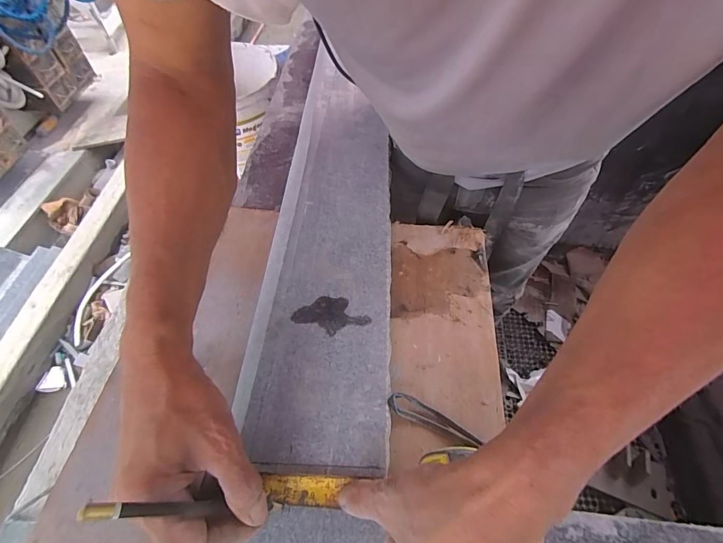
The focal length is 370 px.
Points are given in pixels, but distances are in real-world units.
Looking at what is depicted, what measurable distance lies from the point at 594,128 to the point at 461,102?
103mm

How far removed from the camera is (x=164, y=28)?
0.250 metres

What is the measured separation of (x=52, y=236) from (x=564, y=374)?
2.662 metres

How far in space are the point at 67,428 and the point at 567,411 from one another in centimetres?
96.5

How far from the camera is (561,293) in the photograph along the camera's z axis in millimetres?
1709

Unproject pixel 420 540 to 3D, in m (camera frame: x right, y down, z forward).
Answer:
(0.032, 0.147, 0.201)

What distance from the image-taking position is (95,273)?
6.096ft

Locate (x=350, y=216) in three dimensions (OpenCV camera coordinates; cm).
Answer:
(-1.3, -7.0, 46.5)

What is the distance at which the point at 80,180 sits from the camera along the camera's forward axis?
7.551 feet

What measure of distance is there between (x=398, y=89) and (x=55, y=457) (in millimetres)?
945

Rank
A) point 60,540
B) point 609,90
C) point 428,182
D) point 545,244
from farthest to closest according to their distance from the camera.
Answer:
point 545,244
point 428,182
point 60,540
point 609,90

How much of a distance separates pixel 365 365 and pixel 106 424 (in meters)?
0.243

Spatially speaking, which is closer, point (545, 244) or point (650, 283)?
point (650, 283)

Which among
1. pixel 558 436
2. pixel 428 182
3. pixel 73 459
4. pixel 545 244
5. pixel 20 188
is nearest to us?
pixel 558 436

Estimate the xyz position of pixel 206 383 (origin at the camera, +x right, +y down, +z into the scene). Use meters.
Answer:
(-0.108, 0.078, 0.256)

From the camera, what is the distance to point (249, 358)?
1.197 ft

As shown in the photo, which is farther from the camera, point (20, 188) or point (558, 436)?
point (20, 188)

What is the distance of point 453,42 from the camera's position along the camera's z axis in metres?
0.209

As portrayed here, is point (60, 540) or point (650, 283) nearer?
point (650, 283)

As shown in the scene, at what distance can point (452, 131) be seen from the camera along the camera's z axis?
27.8 cm

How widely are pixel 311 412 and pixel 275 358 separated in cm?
6.3

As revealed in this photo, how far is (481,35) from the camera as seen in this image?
0.201 metres

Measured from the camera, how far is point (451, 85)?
0.236m
